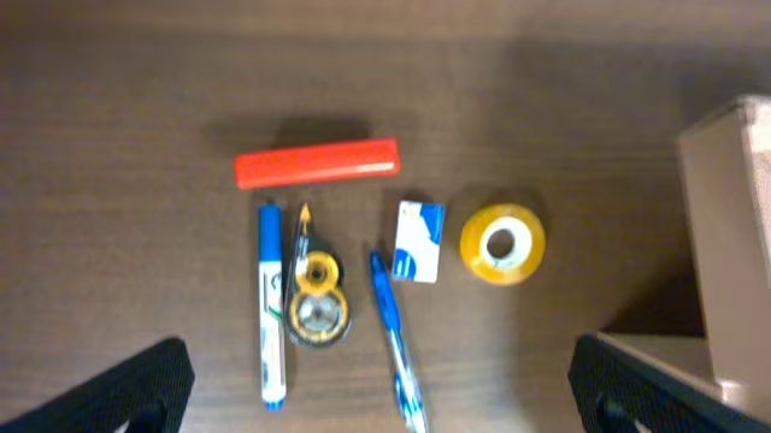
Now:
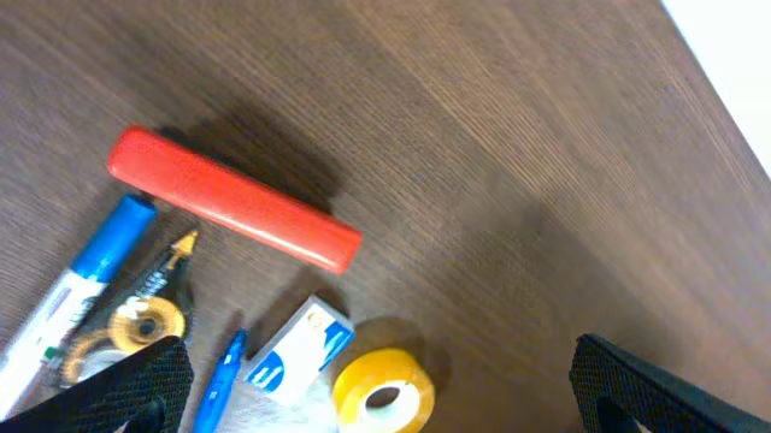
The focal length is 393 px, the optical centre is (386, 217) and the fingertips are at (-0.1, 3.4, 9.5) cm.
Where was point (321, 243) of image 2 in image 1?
[372, 157]
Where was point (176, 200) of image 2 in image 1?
[279, 180]
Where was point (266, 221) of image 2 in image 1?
[332, 163]
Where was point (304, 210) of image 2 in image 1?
[348, 144]
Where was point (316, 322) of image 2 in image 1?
[410, 213]
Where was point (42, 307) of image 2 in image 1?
[260, 291]
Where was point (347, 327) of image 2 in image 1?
[434, 205]
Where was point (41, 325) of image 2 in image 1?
[265, 300]
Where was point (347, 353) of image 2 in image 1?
[452, 226]
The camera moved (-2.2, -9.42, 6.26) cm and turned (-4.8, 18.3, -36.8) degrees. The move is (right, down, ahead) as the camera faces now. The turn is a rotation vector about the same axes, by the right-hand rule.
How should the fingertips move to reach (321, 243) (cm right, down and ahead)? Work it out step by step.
Match in image 1: (372, 157)
Lens distortion: small
With the camera's turn undone = (372, 157) rotated by (4.8, -18.3, 36.8) degrees = (302, 84)
Disparity in y = 84 − 243 = -159 px
Pixels from centre = 84 − 217 = -133 px
Depth = (focal length × move down − pixels from centre × move ahead) ÷ disparity = (393 × (-9.42) − (-133) × 6.26) ÷ (-159) = (-3702.06 − (-832.58)) ÷ (-159) = -2869.48 ÷ (-159) = 18.0 cm
Right of the camera = (x − centre x) × depth ÷ focal length = (321 − 386) × 18.0 ÷ 393 = -3.0 cm
Down from the camera = (y − centre y) × depth ÷ focal length = (243 − 217) × 18.0 ÷ 393 = 1.2 cm
Offset = (right, down, depth) − fingertips = (-3.0, 1.2, 18.0) − (-0.1, 3.4, 9.5) = (-2.9, -2.2, 8.5) cm
Between the fingers? no
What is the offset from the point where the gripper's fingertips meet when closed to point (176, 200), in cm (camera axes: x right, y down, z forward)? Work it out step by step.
Match in image 1: (279, 180)
Lens distortion: small
With the camera's turn undone = (279, 180) rotated by (4.8, -18.3, 36.8) degrees = (197, 32)
Disparity in y = 32 − 200 = -168 px
Pixels from centre = 32 − 217 = -185 px
Depth = (focal length × move down − pixels from centre × move ahead) ÷ disparity = (393 × (-9.42) − (-185) × 6.26) ÷ (-168) = (-3702.06 − (-1158.1)) ÷ (-168) = -2543.96 ÷ (-168) = 15.1 cm
Right of the camera = (x − centre x) × depth ÷ focal length = (176 − 386) × 15.1 ÷ 393 = -8.1 cm
Down from the camera = (y − centre y) × depth ÷ focal length = (200 − 217) × 15.1 ÷ 393 = -0.7 cm
Offset = (right, down, depth) − fingertips = (-8.1, -0.7, 15.1) − (-0.1, 3.4, 9.5) = (-8.0, -4.1, 5.6) cm
Between the fingers? no
